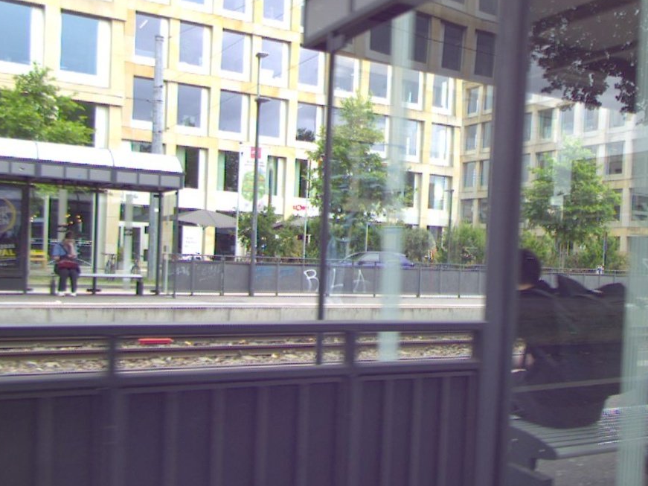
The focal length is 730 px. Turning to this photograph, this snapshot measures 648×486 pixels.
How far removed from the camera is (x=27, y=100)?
27226 mm

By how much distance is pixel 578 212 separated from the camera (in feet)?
121

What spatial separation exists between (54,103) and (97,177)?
14.1 meters

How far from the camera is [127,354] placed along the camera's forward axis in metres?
10.2

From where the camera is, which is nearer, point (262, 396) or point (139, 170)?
point (262, 396)

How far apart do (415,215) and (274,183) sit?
11450 millimetres

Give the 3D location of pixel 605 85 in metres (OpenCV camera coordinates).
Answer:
(1.98, -1.06, 5.07)

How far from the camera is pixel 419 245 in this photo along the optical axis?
147 feet

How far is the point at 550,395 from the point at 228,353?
8.13 meters

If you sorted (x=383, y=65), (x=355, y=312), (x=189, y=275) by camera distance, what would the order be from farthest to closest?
(x=189, y=275)
(x=355, y=312)
(x=383, y=65)

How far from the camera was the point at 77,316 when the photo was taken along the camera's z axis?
12.2 m

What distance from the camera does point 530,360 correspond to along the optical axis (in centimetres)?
316

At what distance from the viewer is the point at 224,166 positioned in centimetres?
5540

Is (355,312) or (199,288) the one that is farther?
(199,288)

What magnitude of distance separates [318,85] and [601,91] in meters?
2.45

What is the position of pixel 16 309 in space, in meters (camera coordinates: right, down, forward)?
(-4.78, 1.02, 11.74)

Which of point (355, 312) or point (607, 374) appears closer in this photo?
point (607, 374)

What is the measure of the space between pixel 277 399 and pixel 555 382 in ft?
9.00

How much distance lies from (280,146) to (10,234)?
34690mm

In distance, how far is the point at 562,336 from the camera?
2999mm

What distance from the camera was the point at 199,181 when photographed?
47445 mm

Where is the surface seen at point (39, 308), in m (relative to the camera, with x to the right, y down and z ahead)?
(-4.50, 1.00, 11.89)

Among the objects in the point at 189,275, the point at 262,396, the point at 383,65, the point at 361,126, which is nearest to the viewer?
the point at 383,65
